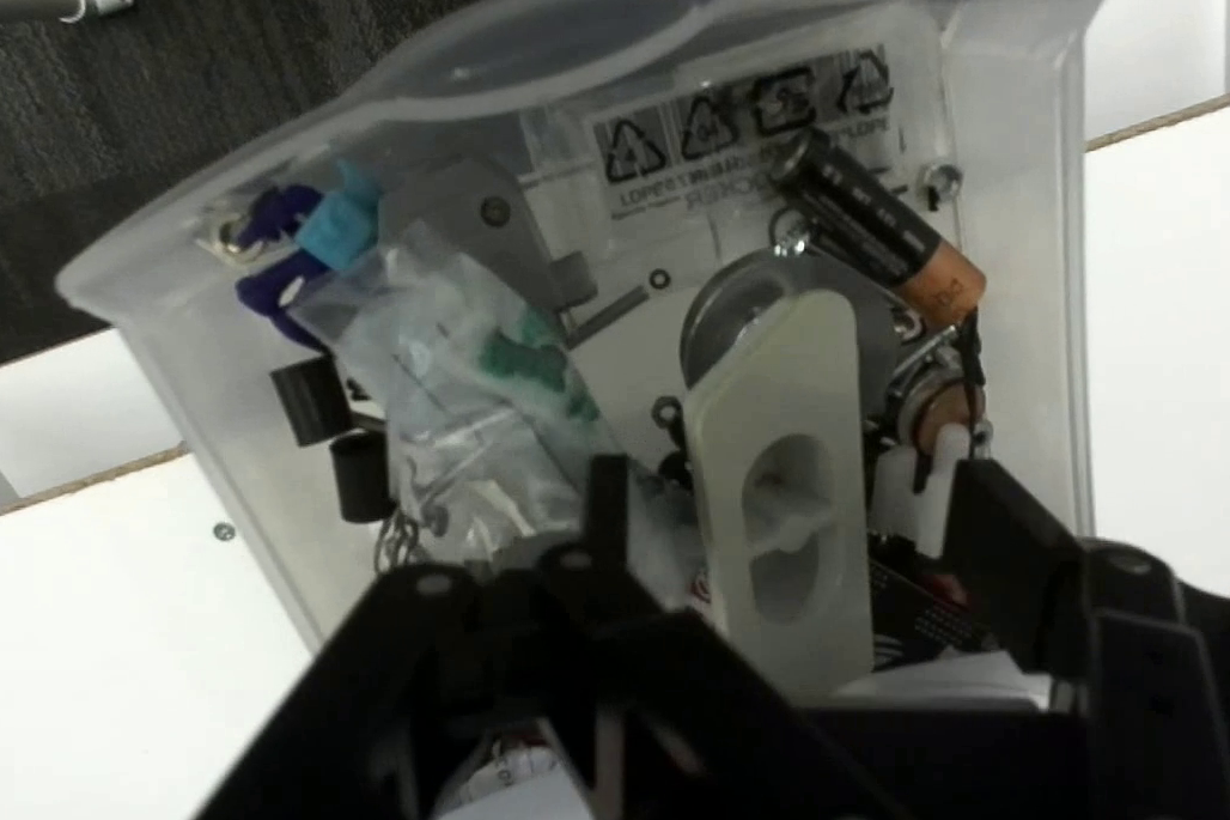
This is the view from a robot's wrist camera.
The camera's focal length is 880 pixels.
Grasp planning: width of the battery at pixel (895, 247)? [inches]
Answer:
0.5 inches.
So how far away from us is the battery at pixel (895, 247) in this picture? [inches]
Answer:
6.6 inches.
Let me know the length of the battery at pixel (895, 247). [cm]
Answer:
5.0 centimeters.
